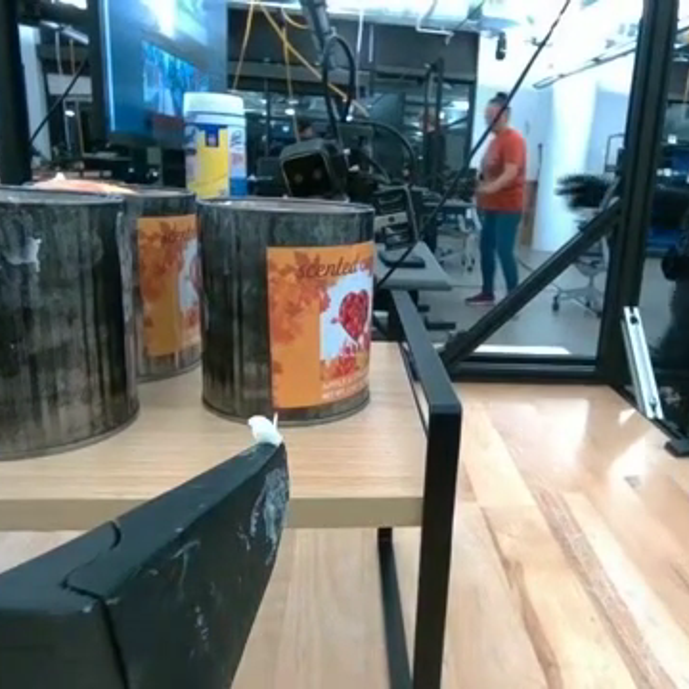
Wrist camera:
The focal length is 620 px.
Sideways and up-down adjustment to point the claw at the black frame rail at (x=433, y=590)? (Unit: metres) left by 0.01 m, down by 0.10 m
